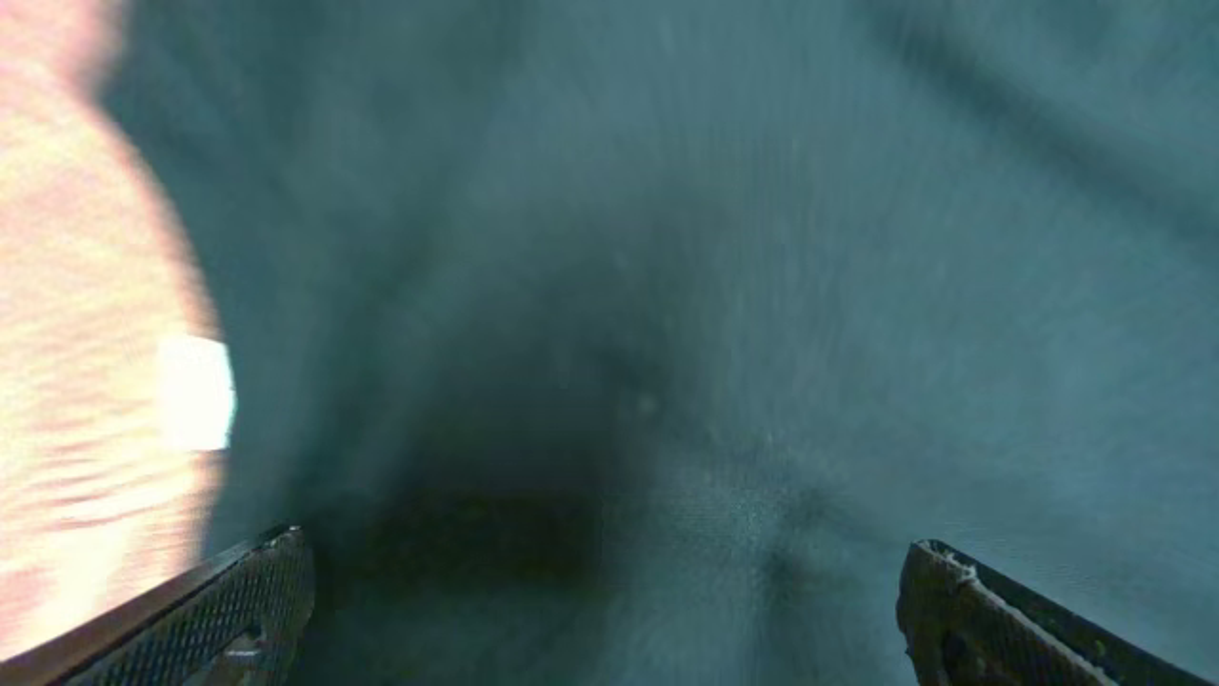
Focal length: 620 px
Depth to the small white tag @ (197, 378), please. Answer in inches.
5.8 inches
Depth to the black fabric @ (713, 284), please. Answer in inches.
6.0 inches
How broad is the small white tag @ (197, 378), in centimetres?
1.7 centimetres
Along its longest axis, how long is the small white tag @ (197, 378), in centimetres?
2.7 centimetres
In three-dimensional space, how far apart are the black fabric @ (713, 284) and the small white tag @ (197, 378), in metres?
0.127 metres
